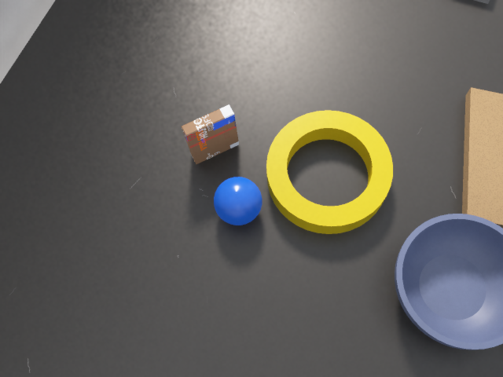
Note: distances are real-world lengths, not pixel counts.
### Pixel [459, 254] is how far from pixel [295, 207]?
5.8 inches

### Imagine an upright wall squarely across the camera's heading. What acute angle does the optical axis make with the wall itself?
21°

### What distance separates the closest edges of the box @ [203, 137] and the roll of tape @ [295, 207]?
1.3 inches

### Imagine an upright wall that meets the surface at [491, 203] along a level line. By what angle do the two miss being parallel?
81°

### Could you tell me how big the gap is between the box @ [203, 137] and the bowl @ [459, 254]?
6.9 inches

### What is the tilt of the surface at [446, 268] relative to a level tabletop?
0°

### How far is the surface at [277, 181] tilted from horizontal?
0°

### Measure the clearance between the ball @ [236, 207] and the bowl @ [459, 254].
4.8 inches

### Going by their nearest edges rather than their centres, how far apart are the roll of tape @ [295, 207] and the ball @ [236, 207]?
0.4 inches

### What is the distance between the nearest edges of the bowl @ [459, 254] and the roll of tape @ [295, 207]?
1.4 inches

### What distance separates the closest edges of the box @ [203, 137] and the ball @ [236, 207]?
1.5 inches

